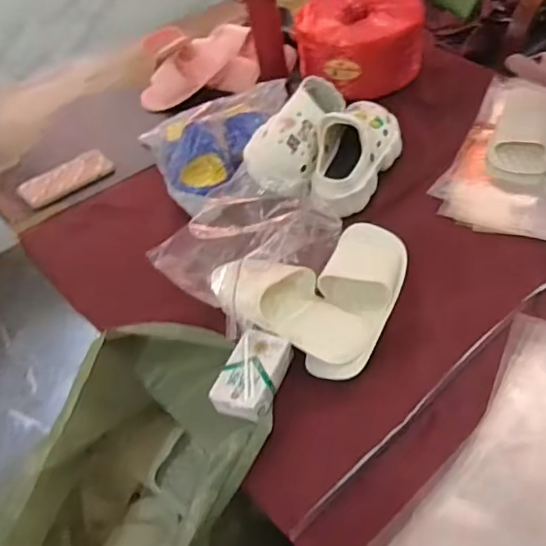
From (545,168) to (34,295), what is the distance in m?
1.514

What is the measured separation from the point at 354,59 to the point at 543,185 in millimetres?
456

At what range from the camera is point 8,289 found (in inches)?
70.90

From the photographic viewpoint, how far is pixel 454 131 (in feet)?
3.133

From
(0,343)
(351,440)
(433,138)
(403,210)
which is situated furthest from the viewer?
(0,343)

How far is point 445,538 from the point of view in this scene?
0.502 meters

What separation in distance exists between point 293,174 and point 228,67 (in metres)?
0.457

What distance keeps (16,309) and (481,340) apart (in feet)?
4.884

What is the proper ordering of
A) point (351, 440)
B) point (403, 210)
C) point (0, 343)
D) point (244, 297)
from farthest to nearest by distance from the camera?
point (0, 343), point (403, 210), point (244, 297), point (351, 440)

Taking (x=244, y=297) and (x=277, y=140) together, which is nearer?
(x=244, y=297)

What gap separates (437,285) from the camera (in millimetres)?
727

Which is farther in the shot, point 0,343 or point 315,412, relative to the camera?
point 0,343

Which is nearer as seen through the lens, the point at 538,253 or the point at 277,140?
the point at 538,253

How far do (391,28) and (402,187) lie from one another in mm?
380

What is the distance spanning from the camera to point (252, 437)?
2.058 feet

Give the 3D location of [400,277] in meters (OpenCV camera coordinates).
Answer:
(0.190, 0.009, 0.743)

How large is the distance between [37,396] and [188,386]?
92.7cm

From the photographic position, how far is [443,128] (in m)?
0.964

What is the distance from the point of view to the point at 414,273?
2.466ft

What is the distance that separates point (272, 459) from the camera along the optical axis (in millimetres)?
611

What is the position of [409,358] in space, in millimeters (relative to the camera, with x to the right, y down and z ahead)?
(180, 112, 653)

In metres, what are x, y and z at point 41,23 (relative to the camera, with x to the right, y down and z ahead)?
(-0.628, -0.696, 1.679)

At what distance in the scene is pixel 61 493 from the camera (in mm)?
848
